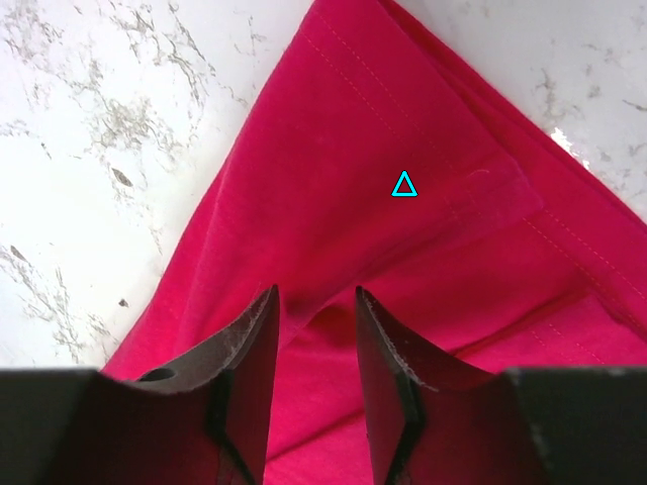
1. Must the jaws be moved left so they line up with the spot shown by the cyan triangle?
no
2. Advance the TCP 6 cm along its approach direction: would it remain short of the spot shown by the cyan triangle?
no
